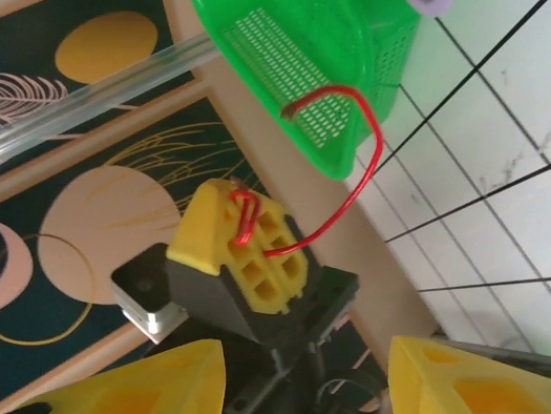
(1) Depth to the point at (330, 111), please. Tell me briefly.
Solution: The estimated depth of the point at (330, 111) from the camera is 526 mm.
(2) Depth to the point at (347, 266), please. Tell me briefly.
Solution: The estimated depth of the point at (347, 266) from the camera is 783 mm.
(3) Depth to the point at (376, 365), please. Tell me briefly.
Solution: The estimated depth of the point at (376, 365) from the camera is 751 mm.
